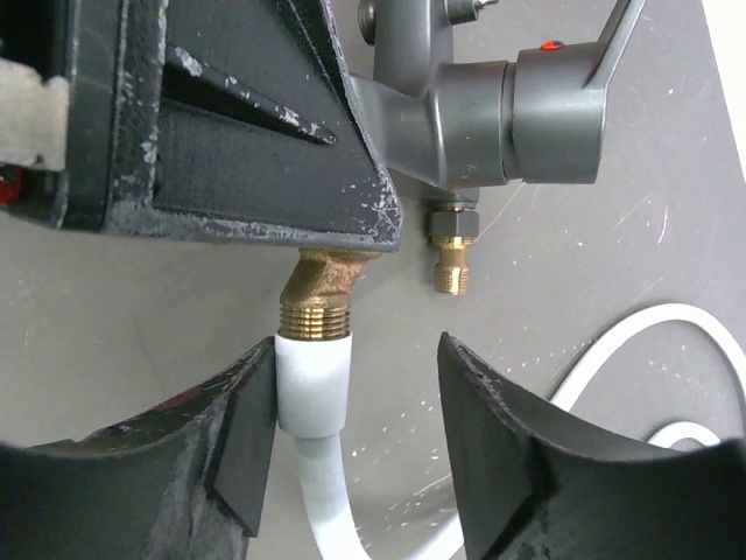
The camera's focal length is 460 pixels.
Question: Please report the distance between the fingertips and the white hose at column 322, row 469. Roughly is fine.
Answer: It measures 4 cm.

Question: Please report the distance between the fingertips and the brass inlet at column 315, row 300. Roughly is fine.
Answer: It measures 3 cm.

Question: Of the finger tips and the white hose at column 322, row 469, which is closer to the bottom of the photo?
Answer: The white hose at column 322, row 469 is closer to the bottom edge than the finger tips.

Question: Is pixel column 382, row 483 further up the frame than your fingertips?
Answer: No.

